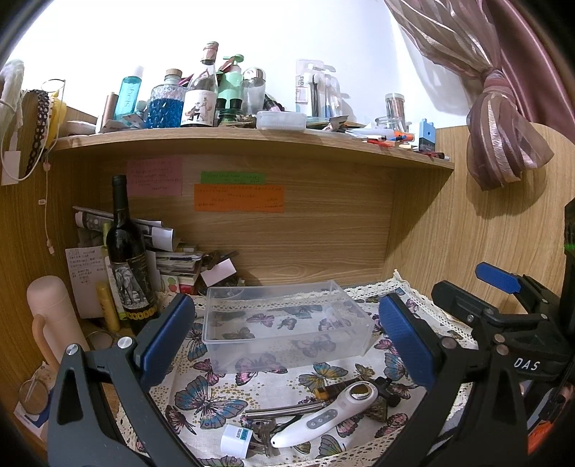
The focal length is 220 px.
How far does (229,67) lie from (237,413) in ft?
1.948

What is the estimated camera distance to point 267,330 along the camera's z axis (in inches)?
15.55

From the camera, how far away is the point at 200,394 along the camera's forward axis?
22.7 cm

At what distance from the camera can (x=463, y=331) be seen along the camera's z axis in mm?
318

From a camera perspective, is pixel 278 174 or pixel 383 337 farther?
pixel 278 174

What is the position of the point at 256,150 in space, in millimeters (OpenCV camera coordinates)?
(-57, -153, 388)

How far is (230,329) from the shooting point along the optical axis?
15.06 inches

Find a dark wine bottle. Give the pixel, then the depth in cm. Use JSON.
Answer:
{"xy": [126, 251], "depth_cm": 28.1}

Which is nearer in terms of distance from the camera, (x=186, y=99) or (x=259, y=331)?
(x=186, y=99)

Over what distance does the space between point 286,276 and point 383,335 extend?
28.3 centimetres

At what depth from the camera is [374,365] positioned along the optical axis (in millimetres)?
301

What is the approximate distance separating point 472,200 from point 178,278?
60.0cm

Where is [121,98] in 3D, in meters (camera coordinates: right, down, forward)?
(-0.313, -0.252, 0.270)

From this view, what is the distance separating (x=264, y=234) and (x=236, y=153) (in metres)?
0.199

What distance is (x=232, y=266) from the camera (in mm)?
452

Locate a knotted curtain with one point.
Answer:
(504, 128)

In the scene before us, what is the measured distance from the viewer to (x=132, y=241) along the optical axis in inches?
11.51

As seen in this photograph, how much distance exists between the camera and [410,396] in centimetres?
22.1
